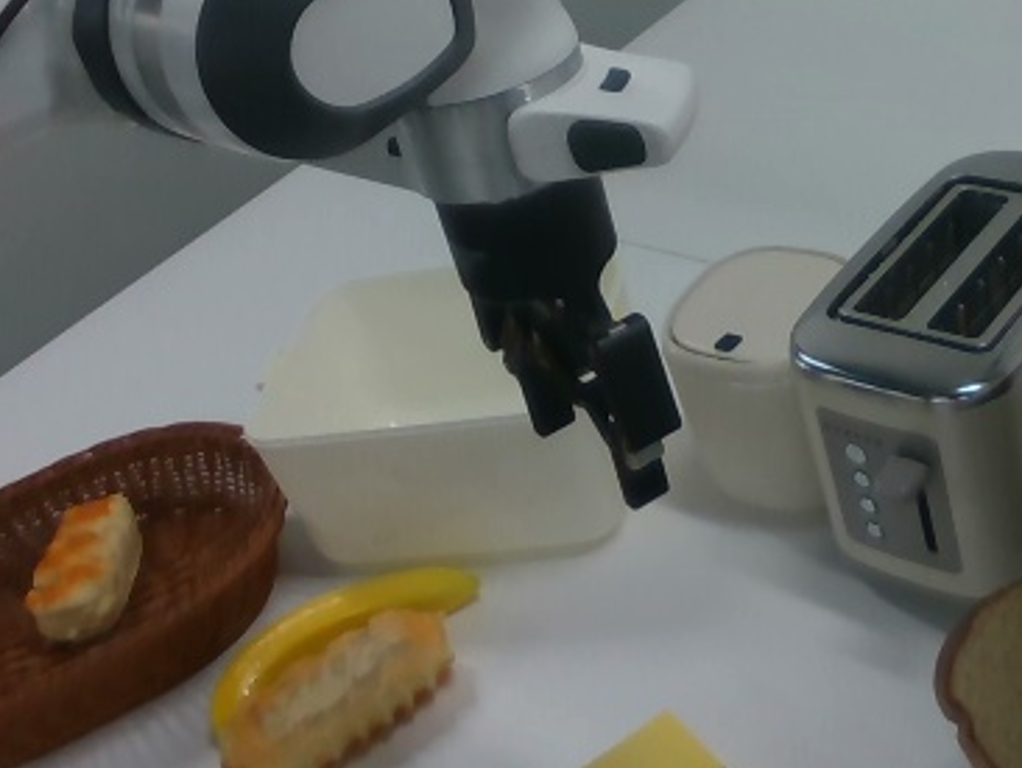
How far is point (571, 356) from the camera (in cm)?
76.9
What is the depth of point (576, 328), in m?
0.754
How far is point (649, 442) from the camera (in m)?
0.753
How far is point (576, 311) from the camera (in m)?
0.754
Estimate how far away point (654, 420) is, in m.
0.756
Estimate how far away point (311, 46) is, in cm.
61.2
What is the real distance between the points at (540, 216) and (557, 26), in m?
0.082
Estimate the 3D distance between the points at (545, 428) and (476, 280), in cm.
13.7
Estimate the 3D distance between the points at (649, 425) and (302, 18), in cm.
24.7
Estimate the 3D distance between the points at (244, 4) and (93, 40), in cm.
9.3
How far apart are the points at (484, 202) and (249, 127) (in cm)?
15.0
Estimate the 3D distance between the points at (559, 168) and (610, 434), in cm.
13.0
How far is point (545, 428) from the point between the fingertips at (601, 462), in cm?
4.4
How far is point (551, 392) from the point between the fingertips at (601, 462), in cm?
4.9
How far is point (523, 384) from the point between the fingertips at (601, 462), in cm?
5.7
